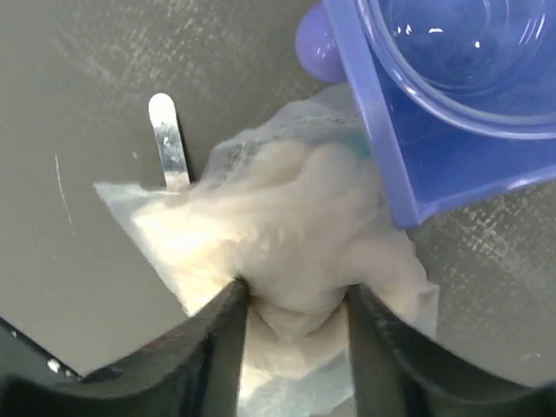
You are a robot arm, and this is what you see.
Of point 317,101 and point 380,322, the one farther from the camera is point 317,101.
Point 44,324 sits 19.2 cm from the camera.
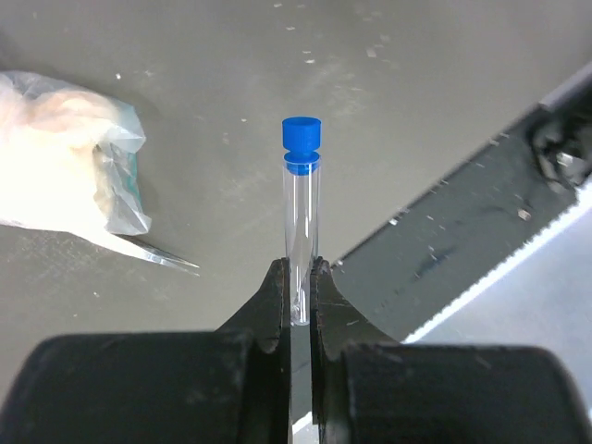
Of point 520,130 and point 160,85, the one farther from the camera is point 520,130.
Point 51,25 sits 18.2 cm from the camera.
